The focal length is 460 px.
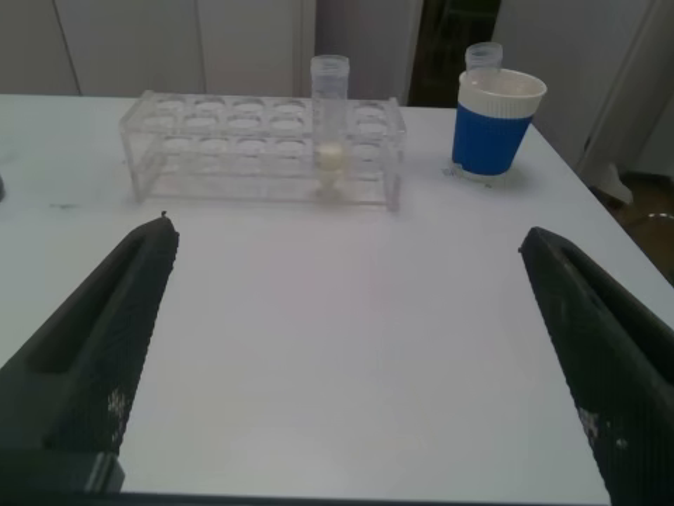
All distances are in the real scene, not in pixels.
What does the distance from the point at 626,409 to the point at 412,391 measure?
0.197m

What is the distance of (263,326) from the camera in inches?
11.88

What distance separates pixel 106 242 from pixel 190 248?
0.070 m

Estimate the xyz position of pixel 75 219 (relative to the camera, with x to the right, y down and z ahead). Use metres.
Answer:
(-0.225, -0.028, 0.379)

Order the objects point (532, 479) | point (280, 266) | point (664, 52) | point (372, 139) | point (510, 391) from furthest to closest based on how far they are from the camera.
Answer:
point (664, 52) → point (372, 139) → point (280, 266) → point (510, 391) → point (532, 479)

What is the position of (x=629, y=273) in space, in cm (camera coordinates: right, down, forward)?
(22.8, 1.6, 36.6)

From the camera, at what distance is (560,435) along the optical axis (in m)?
0.256

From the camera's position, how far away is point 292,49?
3.391 feet

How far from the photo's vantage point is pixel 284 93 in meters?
1.113

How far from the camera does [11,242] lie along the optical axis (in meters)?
0.351

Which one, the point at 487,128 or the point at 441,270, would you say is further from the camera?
the point at 487,128

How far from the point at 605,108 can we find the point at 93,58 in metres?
1.576

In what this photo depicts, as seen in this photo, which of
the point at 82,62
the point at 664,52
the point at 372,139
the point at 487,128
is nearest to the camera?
the point at 372,139

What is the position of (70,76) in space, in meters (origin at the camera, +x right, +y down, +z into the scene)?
(-0.811, -0.537, 1.340)

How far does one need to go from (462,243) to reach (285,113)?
0.193 metres

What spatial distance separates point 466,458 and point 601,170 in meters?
1.794

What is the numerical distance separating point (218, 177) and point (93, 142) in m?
0.176

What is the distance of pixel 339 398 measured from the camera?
26.4 cm

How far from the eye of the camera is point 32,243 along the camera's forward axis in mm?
351

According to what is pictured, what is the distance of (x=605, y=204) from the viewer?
174.9 centimetres

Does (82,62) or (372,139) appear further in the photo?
(82,62)

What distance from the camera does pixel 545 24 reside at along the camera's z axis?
55.23 inches

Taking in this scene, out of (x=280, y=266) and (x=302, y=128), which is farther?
(x=302, y=128)
